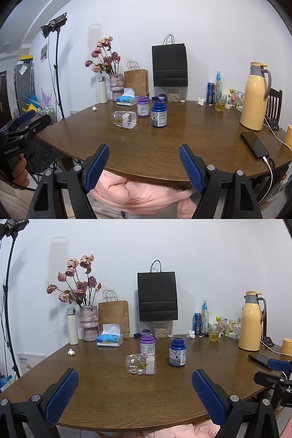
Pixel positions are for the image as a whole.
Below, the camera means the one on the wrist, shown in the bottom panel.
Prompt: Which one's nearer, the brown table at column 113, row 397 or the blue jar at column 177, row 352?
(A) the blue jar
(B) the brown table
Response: B

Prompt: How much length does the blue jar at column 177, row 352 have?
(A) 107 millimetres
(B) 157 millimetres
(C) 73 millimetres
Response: A

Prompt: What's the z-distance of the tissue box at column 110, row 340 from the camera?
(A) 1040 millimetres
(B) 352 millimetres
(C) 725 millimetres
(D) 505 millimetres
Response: C

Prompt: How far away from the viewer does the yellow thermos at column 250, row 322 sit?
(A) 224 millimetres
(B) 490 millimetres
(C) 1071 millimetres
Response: B

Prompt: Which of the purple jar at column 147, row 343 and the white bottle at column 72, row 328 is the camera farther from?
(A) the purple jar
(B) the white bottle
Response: B

